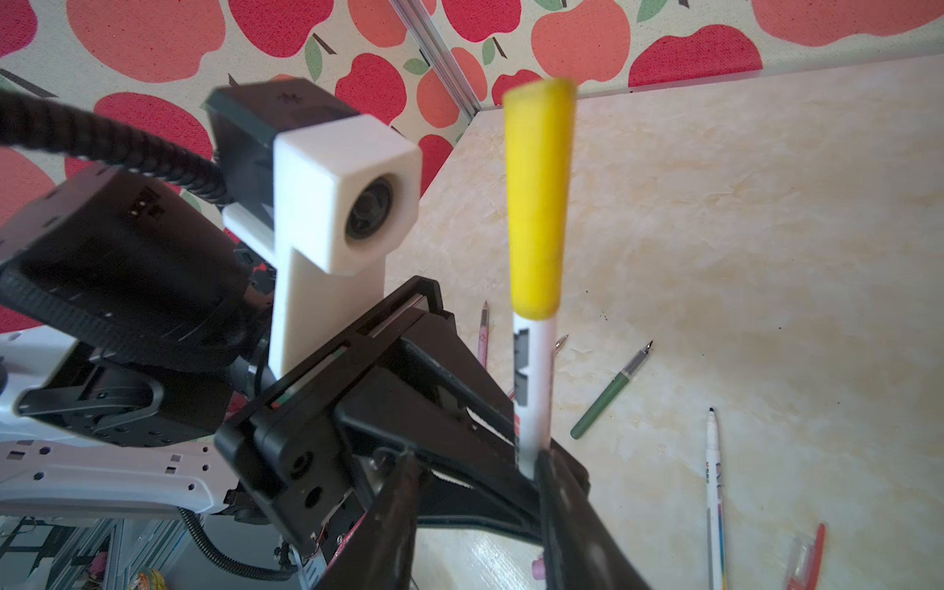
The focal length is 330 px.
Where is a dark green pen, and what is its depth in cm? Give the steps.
Pixel: (624, 375)
Endpoints: (572, 437), (652, 343)
Size in the image = sqrt((652 - 572)^2 + (437 - 343)^2) = 123 px
True size ≈ 12.3 cm
Depth = focal length * true size / size in the image = 330 * 12.3 / 123 = 33.0 cm
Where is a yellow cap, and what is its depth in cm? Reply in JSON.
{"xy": [539, 103], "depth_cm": 5.0}
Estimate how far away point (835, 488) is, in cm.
23.4
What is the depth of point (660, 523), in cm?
27.6
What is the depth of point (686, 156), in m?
0.430
